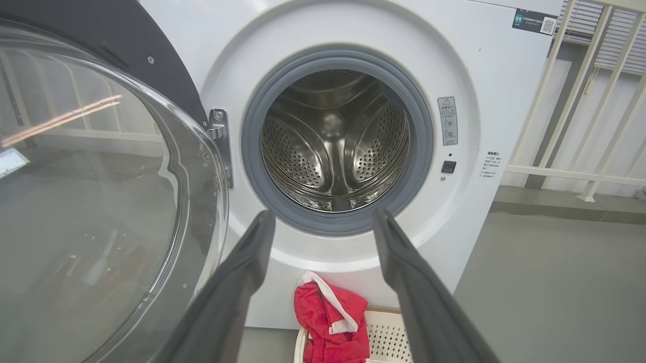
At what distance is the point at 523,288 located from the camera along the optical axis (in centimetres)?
86.7

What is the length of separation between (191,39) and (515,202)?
1.695 metres

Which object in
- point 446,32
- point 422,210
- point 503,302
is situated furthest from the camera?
point 503,302

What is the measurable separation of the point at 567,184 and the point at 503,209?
0.648 m

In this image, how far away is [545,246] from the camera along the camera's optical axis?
113.7 cm

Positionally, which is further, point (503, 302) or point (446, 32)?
point (503, 302)

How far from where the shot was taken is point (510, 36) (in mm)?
350

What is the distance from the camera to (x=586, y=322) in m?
0.744

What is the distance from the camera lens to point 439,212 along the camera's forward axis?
0.494 meters

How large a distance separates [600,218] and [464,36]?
1.843 m

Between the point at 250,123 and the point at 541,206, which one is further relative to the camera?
the point at 541,206

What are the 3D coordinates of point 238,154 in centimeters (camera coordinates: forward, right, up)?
(44.8, -15.6, 7.6)

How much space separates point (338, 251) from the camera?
53.9 centimetres

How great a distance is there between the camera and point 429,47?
0.370 meters

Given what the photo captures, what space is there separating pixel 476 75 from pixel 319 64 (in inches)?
9.58

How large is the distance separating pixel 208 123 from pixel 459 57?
16.27 inches

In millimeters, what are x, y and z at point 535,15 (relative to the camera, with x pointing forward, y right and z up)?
(338, 307, 264)

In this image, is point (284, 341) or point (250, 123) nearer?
point (250, 123)

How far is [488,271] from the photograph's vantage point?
0.936 metres

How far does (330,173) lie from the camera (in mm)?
862

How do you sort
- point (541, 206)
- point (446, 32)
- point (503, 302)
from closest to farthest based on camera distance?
1. point (446, 32)
2. point (503, 302)
3. point (541, 206)

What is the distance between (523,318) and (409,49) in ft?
2.834

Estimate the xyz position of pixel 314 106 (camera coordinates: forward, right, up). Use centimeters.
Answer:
(75.6, -3.0, 27.5)
